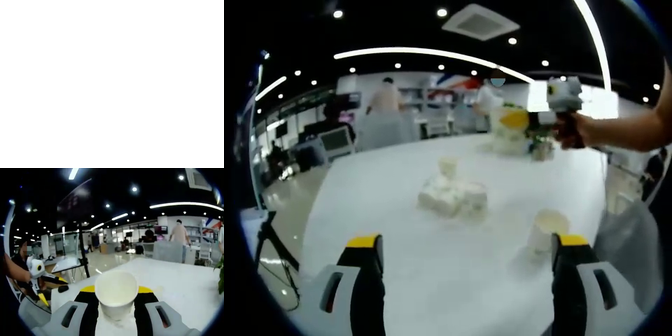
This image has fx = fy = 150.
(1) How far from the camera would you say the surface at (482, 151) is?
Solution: 902 mm
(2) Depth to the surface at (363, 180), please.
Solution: 520 mm
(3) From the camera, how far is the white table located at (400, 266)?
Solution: 222 mm
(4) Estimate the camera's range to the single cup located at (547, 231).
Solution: 199 mm
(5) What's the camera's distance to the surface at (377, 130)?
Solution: 930 mm
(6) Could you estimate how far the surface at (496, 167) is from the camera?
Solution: 677 mm
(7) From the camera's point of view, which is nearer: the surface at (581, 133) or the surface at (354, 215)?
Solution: the surface at (581, 133)
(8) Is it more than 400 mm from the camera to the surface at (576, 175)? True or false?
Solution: true
